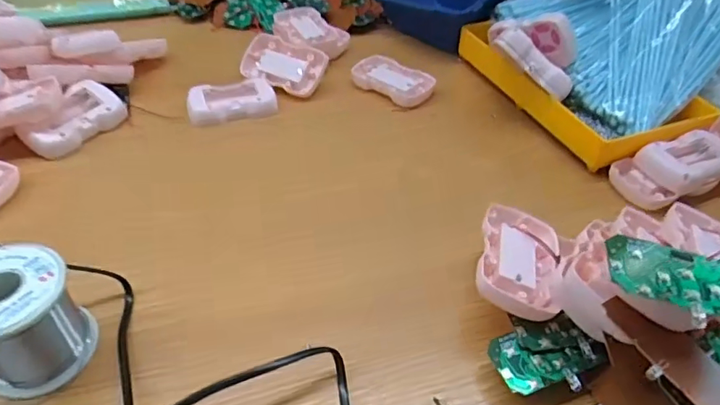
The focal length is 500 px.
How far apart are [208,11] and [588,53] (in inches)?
18.00

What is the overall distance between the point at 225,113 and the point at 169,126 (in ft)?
0.181

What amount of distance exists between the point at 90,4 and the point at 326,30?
1.004 ft

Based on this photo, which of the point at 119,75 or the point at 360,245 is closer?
the point at 360,245

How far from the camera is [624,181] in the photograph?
43.8 centimetres

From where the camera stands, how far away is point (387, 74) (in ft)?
1.762

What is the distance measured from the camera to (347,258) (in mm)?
384

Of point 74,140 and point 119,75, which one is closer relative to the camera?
point 74,140

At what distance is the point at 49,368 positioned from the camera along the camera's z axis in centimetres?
29.3

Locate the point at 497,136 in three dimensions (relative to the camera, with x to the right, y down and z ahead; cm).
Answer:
(13.7, -6.6, 49.2)

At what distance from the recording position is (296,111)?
0.510 metres

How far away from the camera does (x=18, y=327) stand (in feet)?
0.833

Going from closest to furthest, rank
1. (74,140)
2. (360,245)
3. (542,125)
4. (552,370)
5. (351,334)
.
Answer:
(552,370), (351,334), (360,245), (74,140), (542,125)

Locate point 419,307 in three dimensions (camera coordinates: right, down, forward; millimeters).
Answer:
(42, 74, 353)

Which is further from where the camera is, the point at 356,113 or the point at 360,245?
the point at 356,113

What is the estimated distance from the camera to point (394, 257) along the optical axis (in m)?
0.379

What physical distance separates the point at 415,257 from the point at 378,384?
10.5cm

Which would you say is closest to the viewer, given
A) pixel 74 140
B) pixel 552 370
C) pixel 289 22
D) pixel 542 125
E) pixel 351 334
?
pixel 552 370

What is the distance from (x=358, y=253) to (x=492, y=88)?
27.6 cm

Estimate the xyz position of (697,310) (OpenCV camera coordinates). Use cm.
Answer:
(15.0, 4.8, 22.1)

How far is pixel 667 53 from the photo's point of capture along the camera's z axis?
477 millimetres

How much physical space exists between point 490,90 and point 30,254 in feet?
1.469

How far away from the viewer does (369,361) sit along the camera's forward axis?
320mm
